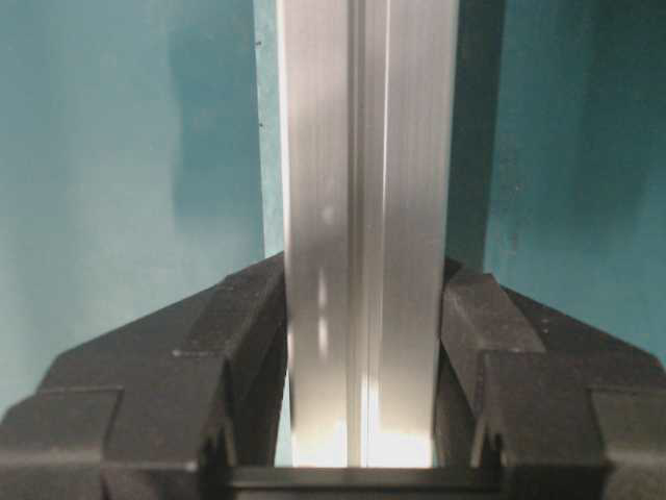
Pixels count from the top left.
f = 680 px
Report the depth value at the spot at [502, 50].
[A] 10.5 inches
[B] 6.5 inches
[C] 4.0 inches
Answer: B
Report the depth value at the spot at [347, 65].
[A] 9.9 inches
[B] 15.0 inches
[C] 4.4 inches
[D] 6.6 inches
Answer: C
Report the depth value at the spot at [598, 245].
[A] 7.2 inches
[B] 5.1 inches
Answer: A
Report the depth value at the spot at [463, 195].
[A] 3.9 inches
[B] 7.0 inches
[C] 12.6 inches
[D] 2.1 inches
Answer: B
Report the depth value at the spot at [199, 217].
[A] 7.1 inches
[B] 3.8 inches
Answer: A
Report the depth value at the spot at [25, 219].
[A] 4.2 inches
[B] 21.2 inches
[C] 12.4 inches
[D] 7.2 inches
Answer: D
